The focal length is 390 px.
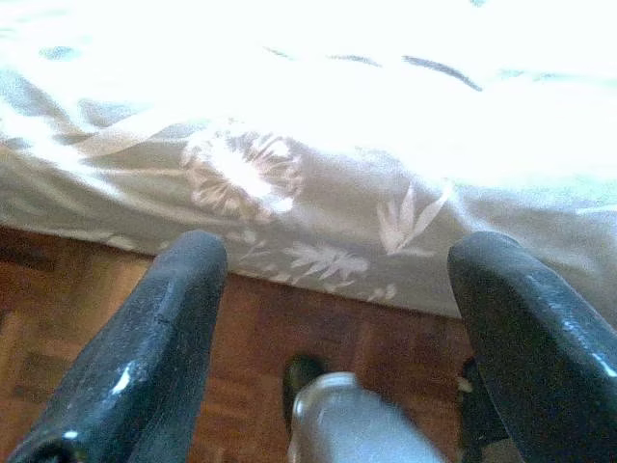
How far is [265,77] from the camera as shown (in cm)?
24.2

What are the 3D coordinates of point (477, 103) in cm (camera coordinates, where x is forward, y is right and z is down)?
(24.4, 10.7, -8.0)

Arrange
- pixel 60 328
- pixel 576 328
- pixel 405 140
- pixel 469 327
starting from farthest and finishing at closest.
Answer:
pixel 60 328, pixel 405 140, pixel 469 327, pixel 576 328

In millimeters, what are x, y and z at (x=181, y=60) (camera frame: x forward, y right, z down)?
(242, -80, -106)

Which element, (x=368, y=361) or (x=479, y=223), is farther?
(x=368, y=361)

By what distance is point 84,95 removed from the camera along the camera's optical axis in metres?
0.24

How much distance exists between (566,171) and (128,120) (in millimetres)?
278

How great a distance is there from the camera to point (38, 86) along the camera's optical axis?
0.24 metres

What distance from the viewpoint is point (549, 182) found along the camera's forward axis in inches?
9.42

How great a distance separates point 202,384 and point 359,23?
0.24 m

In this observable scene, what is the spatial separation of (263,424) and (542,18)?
2.040ft

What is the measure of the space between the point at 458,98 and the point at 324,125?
0.09 metres

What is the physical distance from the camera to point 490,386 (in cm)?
8.4

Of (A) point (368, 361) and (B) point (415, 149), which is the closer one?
(B) point (415, 149)

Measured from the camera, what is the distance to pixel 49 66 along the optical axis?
243mm

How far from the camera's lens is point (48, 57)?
0.24 metres

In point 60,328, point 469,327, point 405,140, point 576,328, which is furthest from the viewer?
point 60,328

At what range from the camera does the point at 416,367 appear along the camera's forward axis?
2.110 feet

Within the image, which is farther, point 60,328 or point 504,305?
point 60,328

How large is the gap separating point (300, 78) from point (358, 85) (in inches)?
1.44

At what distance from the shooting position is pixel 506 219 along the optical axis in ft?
0.81

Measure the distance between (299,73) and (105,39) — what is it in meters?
0.12

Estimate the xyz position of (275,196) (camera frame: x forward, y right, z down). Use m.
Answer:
(0.258, -0.023, -0.022)
